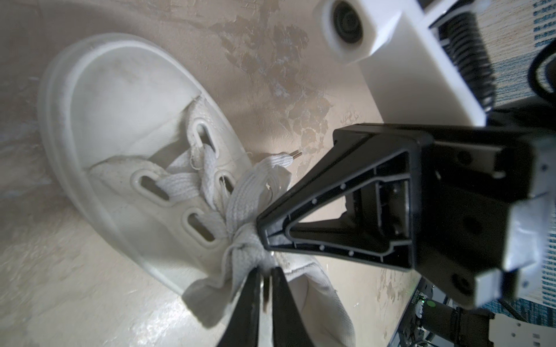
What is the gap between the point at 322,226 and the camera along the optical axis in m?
0.12

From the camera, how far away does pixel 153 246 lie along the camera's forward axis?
10.4 cm

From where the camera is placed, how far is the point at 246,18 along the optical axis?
194mm

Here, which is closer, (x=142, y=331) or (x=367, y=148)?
(x=367, y=148)

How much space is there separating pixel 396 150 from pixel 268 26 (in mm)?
193

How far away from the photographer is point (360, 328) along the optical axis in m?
0.32

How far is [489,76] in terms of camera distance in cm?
8.4

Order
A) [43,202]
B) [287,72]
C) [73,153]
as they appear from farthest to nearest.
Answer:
[287,72] > [43,202] > [73,153]

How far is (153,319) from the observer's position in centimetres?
14.2

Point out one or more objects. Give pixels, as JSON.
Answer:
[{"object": "bunched laces", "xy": [243, 195]}]

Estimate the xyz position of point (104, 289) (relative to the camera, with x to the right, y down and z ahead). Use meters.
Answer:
(-0.106, 0.074, 0.126)

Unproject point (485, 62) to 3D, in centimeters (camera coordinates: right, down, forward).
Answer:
(9.6, -4.3, 8.5)

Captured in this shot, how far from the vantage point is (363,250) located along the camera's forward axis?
3.94 inches

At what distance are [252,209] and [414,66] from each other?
0.10 meters

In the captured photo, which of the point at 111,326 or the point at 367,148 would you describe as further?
the point at 111,326

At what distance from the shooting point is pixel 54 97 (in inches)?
3.31

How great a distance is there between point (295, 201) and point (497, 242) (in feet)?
0.26

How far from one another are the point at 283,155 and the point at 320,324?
0.473ft
